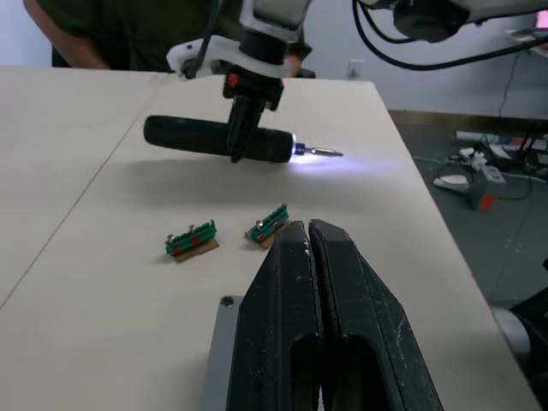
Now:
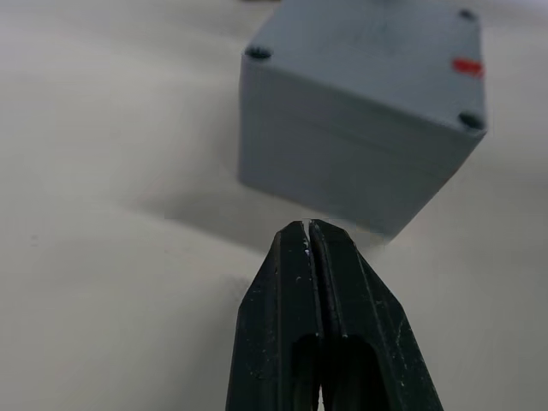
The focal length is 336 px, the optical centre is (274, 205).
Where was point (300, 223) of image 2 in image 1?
on the gripper
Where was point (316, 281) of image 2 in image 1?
on the gripper
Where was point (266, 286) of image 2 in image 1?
on the gripper
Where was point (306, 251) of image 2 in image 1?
on the gripper
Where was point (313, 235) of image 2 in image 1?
on the gripper
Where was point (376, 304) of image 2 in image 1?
on the gripper
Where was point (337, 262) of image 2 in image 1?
on the gripper
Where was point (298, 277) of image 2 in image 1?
on the gripper
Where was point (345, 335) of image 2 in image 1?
on the gripper
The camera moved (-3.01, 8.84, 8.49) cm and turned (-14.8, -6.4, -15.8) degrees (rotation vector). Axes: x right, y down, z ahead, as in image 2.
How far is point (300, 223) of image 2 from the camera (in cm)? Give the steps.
In image 1: it moves with the camera, so can't triangulate
Depth ≈ 8.8 cm
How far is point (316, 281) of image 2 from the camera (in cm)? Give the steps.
In image 1: it moves with the camera, so can't triangulate
Depth ≈ 6.8 cm
